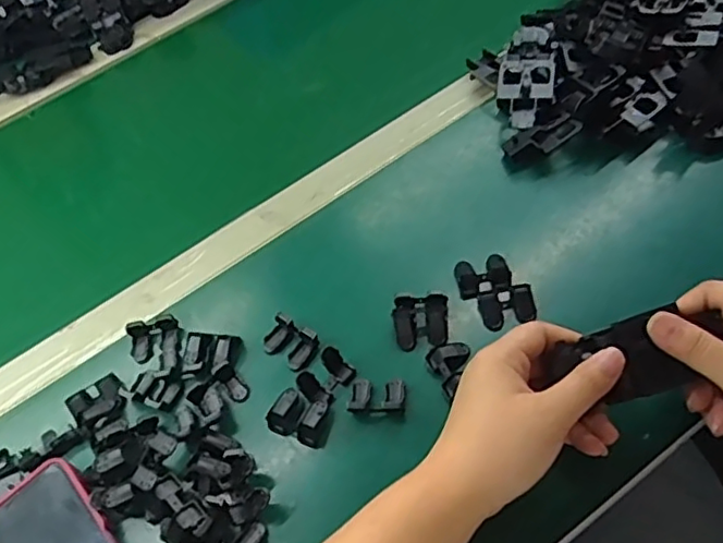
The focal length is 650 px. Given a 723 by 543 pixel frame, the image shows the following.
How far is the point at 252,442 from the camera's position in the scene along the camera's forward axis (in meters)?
0.435

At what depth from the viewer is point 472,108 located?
0.577m

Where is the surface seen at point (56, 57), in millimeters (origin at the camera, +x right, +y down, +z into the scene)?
(-323, -226, 691)

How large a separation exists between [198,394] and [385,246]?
17.3 centimetres

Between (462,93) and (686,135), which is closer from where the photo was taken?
(686,135)

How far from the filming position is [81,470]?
0.441 m

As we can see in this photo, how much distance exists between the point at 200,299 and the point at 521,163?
0.890 ft

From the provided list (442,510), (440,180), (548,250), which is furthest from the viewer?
(440,180)

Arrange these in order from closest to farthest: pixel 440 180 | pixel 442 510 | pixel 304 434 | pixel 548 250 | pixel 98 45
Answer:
pixel 442 510 < pixel 304 434 < pixel 548 250 < pixel 440 180 < pixel 98 45

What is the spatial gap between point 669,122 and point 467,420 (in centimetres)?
30.8

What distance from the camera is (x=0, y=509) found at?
1.367ft

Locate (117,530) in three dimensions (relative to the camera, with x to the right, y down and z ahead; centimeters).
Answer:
(-15.8, 16.7, 42.3)

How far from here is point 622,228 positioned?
479mm

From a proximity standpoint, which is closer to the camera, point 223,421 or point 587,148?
point 223,421

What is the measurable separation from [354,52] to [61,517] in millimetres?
734

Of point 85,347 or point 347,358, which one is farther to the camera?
point 85,347

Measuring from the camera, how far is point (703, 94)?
494mm

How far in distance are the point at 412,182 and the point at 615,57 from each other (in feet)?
0.590

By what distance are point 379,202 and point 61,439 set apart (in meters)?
0.286

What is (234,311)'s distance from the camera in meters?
0.489

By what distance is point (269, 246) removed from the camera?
1.716ft

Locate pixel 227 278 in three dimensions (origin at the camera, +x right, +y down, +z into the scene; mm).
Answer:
(-106, 6, 514)

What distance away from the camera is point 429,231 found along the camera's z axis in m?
0.502
